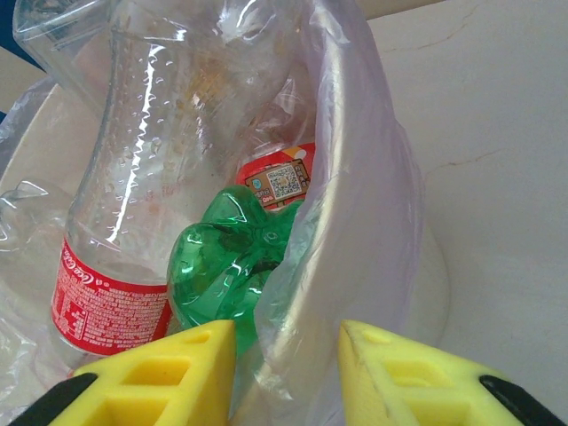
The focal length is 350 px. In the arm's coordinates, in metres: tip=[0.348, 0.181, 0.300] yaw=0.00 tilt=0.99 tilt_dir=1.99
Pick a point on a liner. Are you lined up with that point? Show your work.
Liner: at (355, 177)
Where the gripper would land if lowered vertically: (287, 337)
Error right in the image ≈ 0.024 m
Error up in the image ≈ 0.041 m
Image right, in the arm's axes = (cos(yaw), sin(yaw)) = (cos(0.00), sin(0.00)) = (1.000, 0.000)
Image up, in the arm's axes = (-sin(yaw), cos(yaw)) = (0.000, 1.000)
Move = error right × image right + error up × image up = 0.024 × (1.000, 0.000) + 0.041 × (0.000, 1.000) = (0.024, 0.041) m
Goal = tip + move = (0.348, 0.181) + (0.024, 0.041) = (0.372, 0.222) m
Length of the move = √(0.024² + 0.041²) = 0.048 m
Lined up (within 0.02 m)? 0.048 ≥ 0.02, so no
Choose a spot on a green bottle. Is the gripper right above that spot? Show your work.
Green bottle: at (226, 266)
Where the gripper would land if lowered vertically: (287, 337)
Error right in the image ≈ -0.020 m
Error up in the image ≈ 0.021 m
Image right, in the arm's axes = (cos(yaw), sin(yaw)) = (cos(0.00), sin(0.00)) = (1.000, 0.000)
Image up, in the arm's axes = (-sin(yaw), cos(yaw)) = (0.000, 1.000)
Move = error right × image right + error up × image up = -0.020 × (1.000, 0.000) + 0.021 × (0.000, 1.000) = (-0.020, 0.021) m
Goal = tip + move = (0.348, 0.181) + (-0.020, 0.021) = (0.328, 0.202) m
Length of the move = √((-0.020)² + 0.021²) = 0.029 m
Lined up (within 0.02 m)? 0.029 ≥ 0.02, so no
